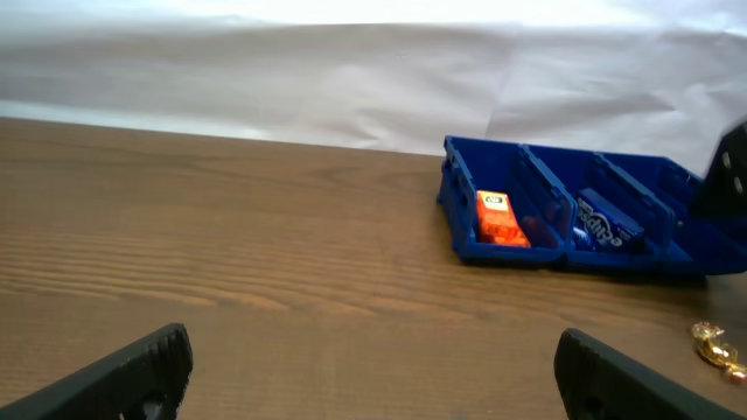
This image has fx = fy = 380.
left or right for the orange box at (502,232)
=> right
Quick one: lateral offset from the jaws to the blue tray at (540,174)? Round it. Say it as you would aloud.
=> seventeen centimetres to the right
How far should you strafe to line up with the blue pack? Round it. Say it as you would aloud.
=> twenty-four centimetres to the right
